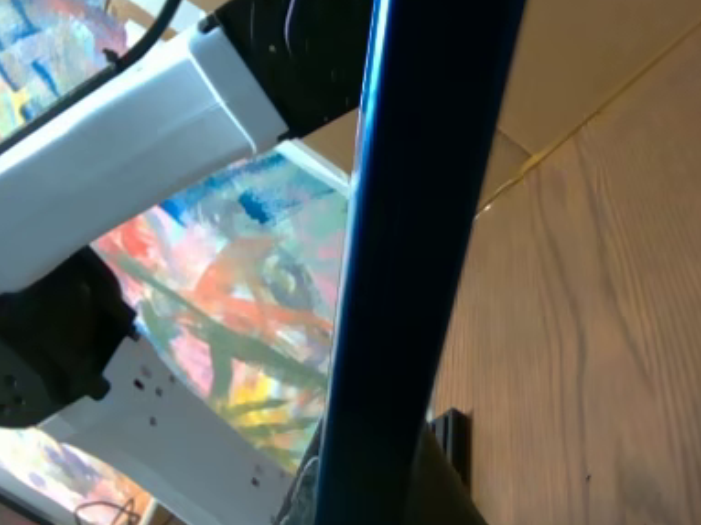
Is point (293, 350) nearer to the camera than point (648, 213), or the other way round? point (648, 213)
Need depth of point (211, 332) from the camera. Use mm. 1209mm
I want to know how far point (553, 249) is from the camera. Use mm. 668mm
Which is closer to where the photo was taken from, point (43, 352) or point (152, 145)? point (152, 145)
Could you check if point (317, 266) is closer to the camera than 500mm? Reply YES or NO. NO
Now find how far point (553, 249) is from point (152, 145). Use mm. 523mm
